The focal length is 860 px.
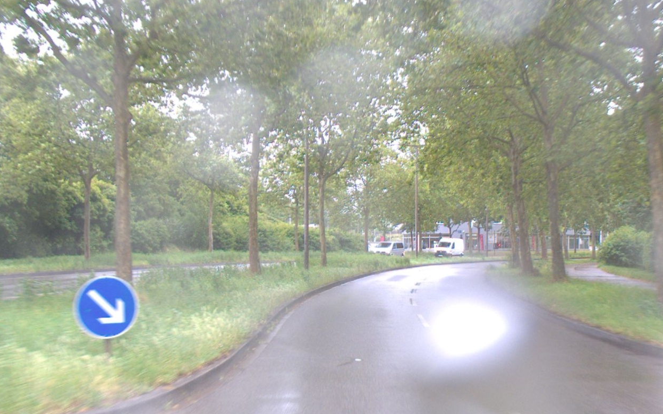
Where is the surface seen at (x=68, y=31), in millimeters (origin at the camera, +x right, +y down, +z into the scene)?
(-5896, -3749, 19891)

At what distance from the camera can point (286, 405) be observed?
8.46m

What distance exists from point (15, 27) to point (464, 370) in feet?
45.9

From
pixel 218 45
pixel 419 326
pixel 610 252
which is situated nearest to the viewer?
pixel 419 326

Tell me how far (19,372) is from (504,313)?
47.4 ft

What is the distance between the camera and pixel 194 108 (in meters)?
35.0

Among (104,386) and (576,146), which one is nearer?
(104,386)

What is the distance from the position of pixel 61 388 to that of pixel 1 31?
1385cm

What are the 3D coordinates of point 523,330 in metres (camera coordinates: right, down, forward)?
(3.72, 2.28, 16.34)

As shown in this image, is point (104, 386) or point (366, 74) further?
point (366, 74)

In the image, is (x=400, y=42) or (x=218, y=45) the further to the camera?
(x=218, y=45)

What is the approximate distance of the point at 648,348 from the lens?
1322cm

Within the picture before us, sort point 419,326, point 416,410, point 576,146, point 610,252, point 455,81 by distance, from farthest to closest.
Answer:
point 610,252, point 576,146, point 455,81, point 419,326, point 416,410

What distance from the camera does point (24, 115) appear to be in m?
44.8

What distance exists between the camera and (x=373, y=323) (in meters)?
16.6

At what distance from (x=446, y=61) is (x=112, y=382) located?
20333 millimetres

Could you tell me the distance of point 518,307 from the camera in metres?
21.9

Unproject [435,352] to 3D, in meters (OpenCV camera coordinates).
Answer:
(1.52, 2.03, 12.40)

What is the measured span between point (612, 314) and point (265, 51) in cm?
957

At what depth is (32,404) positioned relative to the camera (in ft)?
24.4

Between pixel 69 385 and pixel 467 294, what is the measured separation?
21.1 metres

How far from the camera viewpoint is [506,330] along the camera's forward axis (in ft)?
53.2

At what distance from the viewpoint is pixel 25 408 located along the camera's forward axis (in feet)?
27.4
